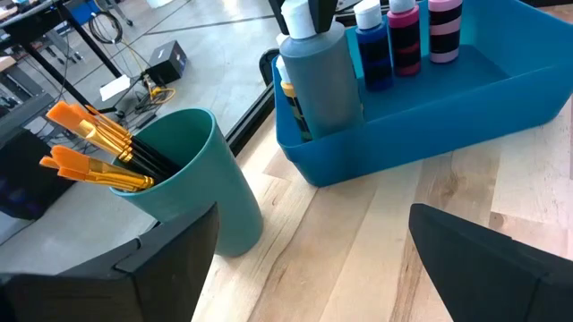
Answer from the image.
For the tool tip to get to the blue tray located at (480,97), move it 14cm right, 3cm up and 13cm forward.
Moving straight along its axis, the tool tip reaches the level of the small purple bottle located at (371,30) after 25cm.
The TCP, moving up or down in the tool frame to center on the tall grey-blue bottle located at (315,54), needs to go 6cm up.
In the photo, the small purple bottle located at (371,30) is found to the right of the gripper.
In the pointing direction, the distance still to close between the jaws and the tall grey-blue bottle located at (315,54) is 11cm.
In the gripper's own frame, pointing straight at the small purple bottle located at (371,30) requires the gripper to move up.
